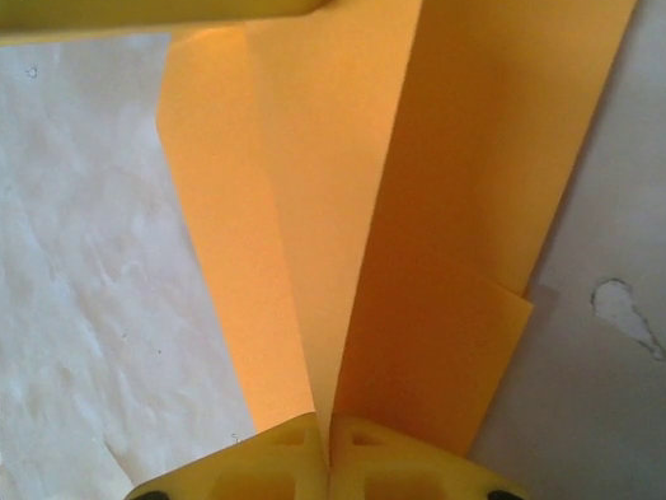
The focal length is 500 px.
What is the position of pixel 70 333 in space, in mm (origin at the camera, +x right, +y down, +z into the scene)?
(-85, 27, 160)

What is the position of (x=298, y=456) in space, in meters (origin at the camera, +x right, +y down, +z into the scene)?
(-0.005, 0.030, 0.073)

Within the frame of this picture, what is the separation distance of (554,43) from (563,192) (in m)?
0.020

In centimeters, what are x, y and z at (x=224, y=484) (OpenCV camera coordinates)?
(-1.5, 3.3, 6.9)

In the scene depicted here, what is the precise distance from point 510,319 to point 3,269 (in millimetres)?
188

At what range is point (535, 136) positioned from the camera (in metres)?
0.071

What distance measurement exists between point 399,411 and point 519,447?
0.020 m

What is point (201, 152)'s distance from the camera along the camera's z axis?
11.4cm

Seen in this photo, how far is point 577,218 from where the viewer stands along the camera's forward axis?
2.80 inches

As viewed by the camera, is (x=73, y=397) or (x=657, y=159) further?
(x=73, y=397)

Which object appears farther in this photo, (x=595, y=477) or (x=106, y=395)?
(x=106, y=395)

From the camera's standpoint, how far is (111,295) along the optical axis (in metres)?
0.144

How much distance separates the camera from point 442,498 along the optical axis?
0.217 ft

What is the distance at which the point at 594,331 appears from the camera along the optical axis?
0.233 feet

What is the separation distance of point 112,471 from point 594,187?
0.153 m

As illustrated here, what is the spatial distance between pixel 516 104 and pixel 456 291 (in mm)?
29

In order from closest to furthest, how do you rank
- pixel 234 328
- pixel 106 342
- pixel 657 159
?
1. pixel 657 159
2. pixel 234 328
3. pixel 106 342

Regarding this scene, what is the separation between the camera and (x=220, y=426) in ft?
0.394

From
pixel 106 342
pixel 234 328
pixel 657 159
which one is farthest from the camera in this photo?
pixel 106 342

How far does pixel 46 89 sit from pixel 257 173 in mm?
99

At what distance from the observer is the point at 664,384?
67 millimetres

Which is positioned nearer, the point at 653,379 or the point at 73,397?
the point at 653,379

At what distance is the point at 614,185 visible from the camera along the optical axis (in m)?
0.068
